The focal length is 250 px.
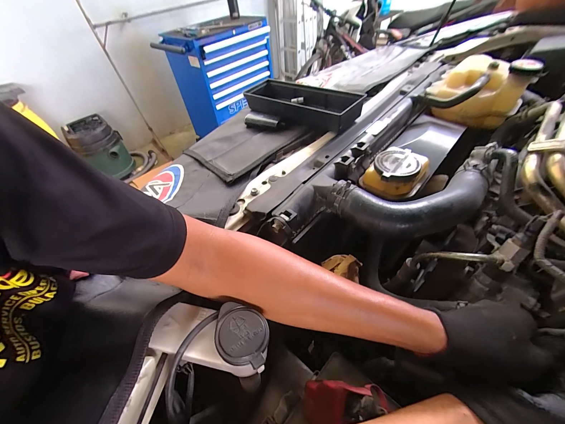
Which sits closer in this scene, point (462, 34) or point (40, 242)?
point (40, 242)

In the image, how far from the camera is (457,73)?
1.778 ft

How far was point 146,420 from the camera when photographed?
8.74 inches

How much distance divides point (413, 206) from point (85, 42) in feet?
6.423

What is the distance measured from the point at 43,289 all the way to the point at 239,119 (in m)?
0.486

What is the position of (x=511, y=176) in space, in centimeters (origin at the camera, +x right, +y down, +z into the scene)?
(30.8, -4.8, 33.3)

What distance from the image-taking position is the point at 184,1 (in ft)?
4.862

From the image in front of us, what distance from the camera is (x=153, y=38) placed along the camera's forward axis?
4.817ft

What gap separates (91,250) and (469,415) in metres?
0.339

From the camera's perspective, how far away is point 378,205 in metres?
0.327

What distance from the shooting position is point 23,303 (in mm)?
199

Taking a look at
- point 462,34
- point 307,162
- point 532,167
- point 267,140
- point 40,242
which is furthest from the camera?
point 462,34

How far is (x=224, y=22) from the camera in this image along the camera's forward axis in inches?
62.62

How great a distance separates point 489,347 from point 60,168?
394 millimetres

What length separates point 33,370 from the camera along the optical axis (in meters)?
0.190

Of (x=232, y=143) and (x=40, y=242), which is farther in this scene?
(x=232, y=143)

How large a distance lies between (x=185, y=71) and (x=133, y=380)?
1749 millimetres

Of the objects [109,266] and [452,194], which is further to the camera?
[452,194]

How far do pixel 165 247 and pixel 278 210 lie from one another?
17.9 cm

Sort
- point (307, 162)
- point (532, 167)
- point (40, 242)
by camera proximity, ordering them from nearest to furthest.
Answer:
point (40, 242), point (532, 167), point (307, 162)

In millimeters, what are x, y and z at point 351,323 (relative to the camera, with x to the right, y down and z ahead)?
(71, 115, 254)

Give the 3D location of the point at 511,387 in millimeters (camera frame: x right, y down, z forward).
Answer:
(203, 156, 220)

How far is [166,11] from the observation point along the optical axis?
4.712ft
